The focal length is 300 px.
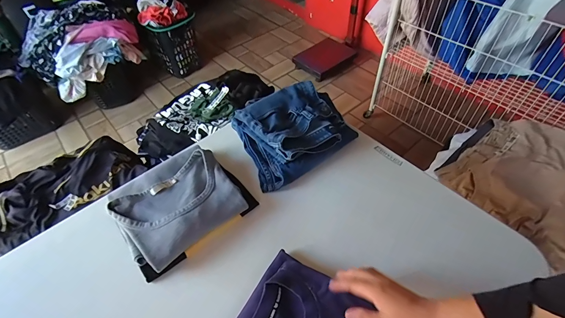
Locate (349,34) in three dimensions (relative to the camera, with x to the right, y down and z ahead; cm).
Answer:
(52.5, -97.8, 234.0)

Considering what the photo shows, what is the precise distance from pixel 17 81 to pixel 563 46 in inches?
97.31

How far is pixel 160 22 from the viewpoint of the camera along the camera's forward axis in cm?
189.7

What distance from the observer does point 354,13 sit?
2.180 meters

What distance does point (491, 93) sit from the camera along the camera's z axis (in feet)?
4.514

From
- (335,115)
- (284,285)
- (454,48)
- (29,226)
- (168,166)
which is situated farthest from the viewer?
(454,48)

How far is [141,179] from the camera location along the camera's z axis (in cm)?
65.4

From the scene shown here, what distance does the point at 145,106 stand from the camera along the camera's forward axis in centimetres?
206.8

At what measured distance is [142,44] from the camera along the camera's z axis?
213.8 cm

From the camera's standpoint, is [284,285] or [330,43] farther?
[330,43]

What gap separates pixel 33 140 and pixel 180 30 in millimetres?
1189

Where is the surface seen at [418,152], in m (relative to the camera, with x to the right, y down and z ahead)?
(0.812, -0.042, 1.774)

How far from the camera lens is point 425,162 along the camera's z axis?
1.791m

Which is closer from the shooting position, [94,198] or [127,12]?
[94,198]

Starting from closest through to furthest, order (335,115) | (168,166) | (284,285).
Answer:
(284,285) → (168,166) → (335,115)

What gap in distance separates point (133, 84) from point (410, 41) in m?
1.730

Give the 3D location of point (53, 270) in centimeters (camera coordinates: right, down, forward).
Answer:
(-49.1, 23.9, 63.6)

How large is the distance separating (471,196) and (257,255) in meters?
0.730

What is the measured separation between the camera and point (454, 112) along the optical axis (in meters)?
1.877

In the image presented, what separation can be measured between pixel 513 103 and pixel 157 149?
1.416 m

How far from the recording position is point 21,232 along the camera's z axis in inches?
34.89

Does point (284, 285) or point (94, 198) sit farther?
point (94, 198)

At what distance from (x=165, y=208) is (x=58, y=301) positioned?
0.298 m
